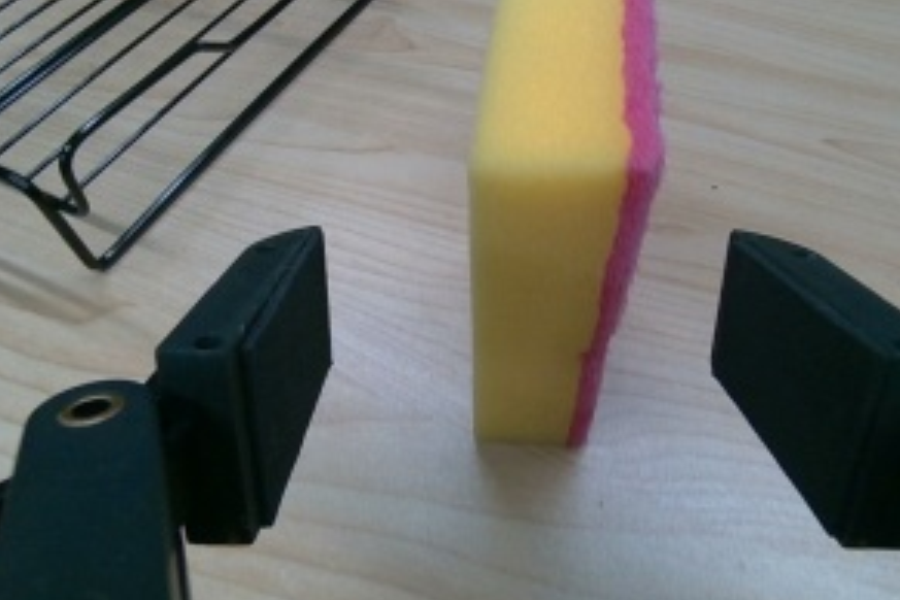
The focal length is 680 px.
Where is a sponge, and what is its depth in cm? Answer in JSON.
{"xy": [564, 193], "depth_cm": 11.5}
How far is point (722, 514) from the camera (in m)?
0.174
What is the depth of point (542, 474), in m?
0.182
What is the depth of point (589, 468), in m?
0.182
